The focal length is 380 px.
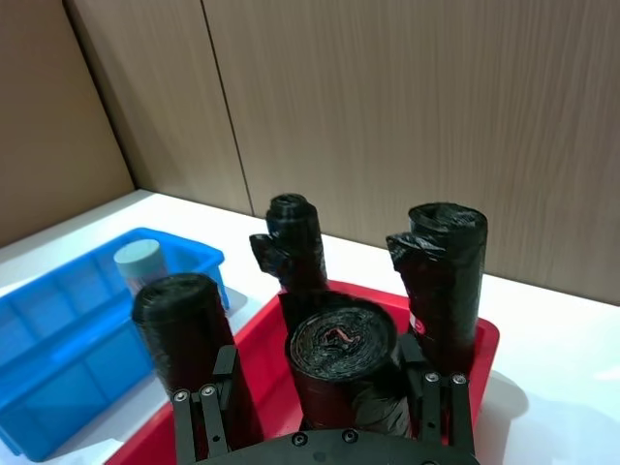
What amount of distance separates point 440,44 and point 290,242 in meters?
0.242

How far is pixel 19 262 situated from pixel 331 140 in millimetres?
575

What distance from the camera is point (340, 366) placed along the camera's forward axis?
0.133 metres

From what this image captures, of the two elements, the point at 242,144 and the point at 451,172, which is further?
the point at 242,144

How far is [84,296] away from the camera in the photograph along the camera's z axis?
0.466 metres

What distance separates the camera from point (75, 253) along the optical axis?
0.648 metres

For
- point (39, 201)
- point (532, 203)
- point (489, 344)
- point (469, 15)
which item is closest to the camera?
point (489, 344)

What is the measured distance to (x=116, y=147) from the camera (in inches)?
33.04

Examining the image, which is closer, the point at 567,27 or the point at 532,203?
the point at 567,27

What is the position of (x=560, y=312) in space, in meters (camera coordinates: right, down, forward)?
(0.246, 0.078, 0.370)

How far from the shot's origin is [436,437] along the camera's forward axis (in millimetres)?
117

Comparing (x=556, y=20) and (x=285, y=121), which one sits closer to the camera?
(x=556, y=20)

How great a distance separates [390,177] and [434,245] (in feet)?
0.834

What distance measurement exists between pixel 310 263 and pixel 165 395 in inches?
7.67

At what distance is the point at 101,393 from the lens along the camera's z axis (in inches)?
13.17

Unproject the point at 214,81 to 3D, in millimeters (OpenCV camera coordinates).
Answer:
(-141, -227, 571)

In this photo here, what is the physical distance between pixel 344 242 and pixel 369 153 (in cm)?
14.2

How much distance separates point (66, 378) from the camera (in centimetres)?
30.7

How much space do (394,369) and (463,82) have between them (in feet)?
1.030

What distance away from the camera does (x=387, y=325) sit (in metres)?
0.143

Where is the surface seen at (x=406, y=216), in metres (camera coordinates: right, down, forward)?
(0.121, -0.020, 0.470)

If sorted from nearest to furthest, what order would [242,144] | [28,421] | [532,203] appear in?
1. [28,421]
2. [532,203]
3. [242,144]

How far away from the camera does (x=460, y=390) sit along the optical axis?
0.132 m
